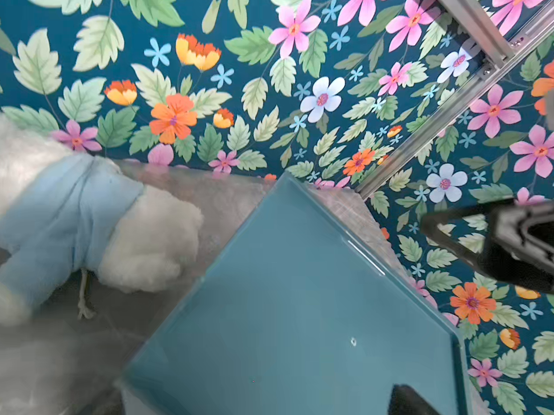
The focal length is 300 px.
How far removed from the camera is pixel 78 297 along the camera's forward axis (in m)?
0.303

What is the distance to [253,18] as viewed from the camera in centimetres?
40.9

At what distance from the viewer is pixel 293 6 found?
420mm

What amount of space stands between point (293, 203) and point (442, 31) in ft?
1.688

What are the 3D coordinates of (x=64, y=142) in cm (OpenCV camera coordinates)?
(-30.4, -8.6, 41.8)

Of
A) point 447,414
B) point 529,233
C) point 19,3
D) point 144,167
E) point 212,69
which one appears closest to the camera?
point 447,414

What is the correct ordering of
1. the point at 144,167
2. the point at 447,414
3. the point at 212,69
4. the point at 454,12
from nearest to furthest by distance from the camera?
1. the point at 447,414
2. the point at 212,69
3. the point at 144,167
4. the point at 454,12

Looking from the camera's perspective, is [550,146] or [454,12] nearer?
[454,12]

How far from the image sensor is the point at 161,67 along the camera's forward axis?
0.404 m

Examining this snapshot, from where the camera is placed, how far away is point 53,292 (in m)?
0.293

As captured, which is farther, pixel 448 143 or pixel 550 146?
pixel 448 143

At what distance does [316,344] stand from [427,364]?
111mm

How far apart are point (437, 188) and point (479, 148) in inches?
4.59

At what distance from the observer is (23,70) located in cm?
33.8

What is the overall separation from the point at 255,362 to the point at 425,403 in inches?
3.62

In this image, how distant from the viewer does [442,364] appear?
238 mm

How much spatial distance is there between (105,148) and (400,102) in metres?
0.580

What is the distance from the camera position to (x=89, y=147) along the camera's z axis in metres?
0.440

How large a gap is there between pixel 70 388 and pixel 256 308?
8.86 inches

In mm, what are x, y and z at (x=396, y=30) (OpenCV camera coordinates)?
(193, -269, 518)

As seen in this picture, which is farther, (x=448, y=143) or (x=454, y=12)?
(x=448, y=143)

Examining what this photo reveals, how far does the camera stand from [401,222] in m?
0.832

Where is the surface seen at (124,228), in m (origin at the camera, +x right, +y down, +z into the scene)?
(-0.155, 0.021, 0.292)
